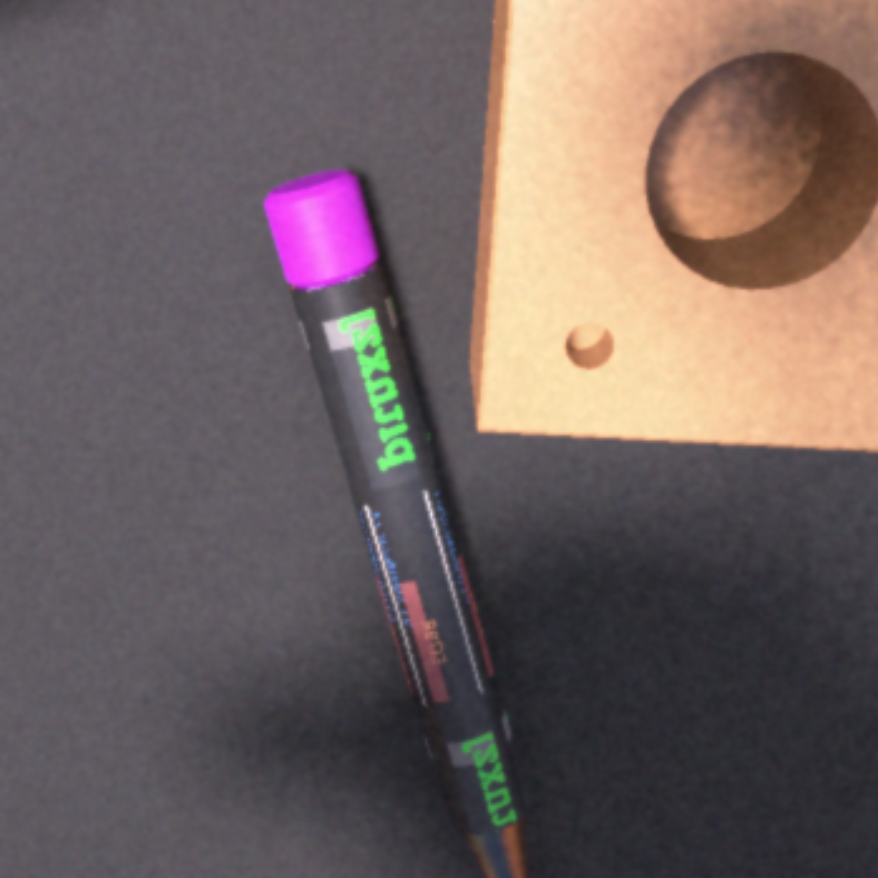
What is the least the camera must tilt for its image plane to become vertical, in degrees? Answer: 70 deg
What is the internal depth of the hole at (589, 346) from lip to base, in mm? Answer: 8 mm
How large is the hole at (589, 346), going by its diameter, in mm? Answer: 5 mm
